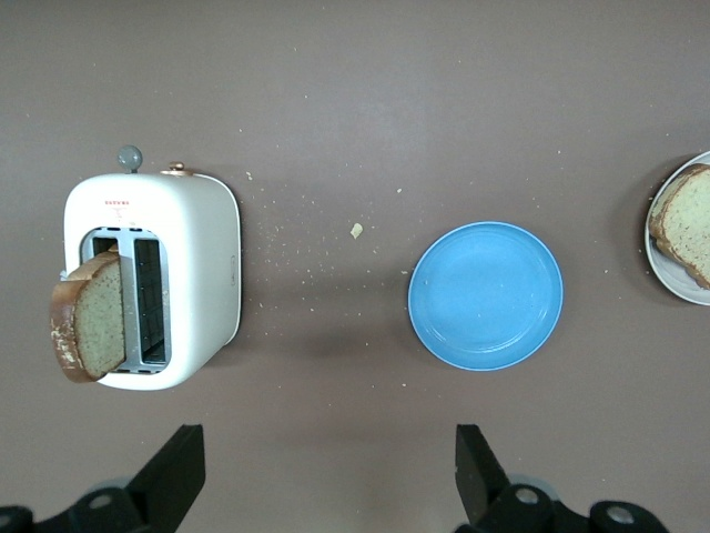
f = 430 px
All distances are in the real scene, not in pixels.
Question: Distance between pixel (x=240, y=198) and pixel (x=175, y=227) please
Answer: About 16.2 centimeters.

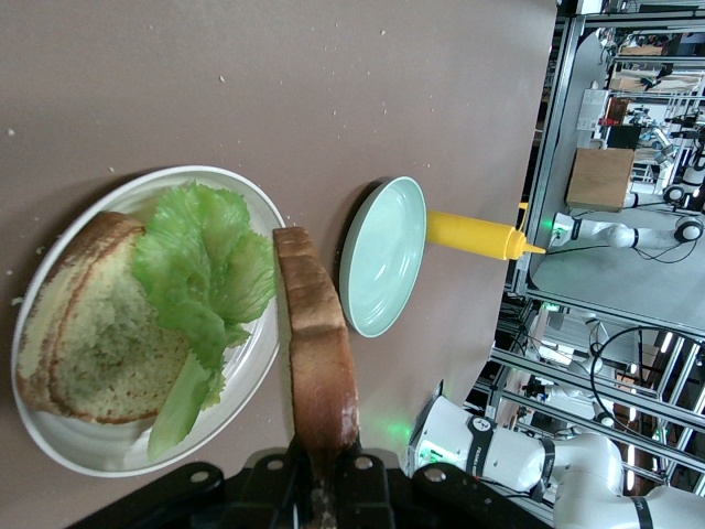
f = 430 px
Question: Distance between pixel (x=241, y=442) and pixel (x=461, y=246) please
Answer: About 40.2 centimeters.

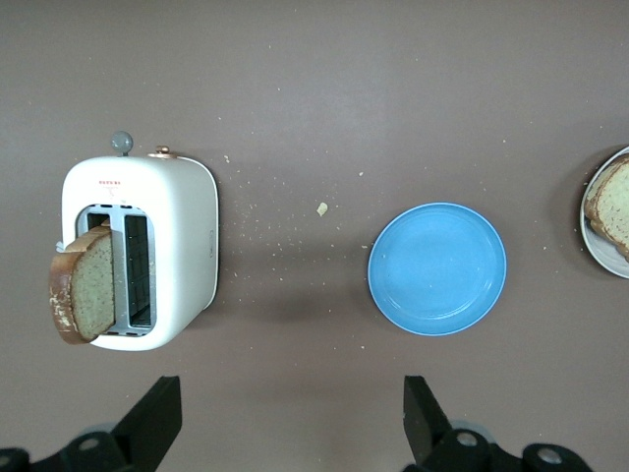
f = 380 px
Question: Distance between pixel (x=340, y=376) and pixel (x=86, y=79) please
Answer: About 58.4 centimeters.

